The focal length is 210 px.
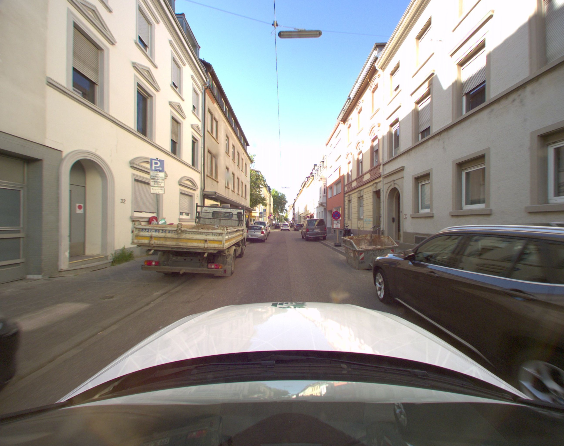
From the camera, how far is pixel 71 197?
595 centimetres

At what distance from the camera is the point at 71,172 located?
596 cm

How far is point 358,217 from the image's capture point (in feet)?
56.0

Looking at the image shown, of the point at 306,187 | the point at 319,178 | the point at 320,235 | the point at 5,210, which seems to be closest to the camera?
the point at 5,210

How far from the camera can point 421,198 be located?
957 cm

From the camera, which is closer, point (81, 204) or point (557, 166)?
point (557, 166)

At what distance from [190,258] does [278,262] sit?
377cm

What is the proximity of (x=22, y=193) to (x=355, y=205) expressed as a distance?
17.5 metres

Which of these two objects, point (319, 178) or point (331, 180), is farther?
point (319, 178)

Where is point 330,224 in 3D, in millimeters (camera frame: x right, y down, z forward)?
(6006, 311, 28225)

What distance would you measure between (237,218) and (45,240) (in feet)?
18.6

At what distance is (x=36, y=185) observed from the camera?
5.27m

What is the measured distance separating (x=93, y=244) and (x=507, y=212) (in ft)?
41.3

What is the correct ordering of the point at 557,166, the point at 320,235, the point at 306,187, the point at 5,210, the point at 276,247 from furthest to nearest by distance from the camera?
the point at 306,187, the point at 320,235, the point at 276,247, the point at 557,166, the point at 5,210

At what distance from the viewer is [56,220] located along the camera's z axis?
5.53m

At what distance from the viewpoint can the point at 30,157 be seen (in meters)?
5.02

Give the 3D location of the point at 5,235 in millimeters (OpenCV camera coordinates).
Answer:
(-6349, 313, 4769)

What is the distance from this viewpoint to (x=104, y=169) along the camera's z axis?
7.03 metres

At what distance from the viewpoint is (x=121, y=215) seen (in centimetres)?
777

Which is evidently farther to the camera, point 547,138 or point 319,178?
point 319,178

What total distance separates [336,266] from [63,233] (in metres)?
8.16

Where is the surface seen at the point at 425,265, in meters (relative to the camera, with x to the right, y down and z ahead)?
(1.92, 0.60, 2.89)

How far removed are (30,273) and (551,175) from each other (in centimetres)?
1283
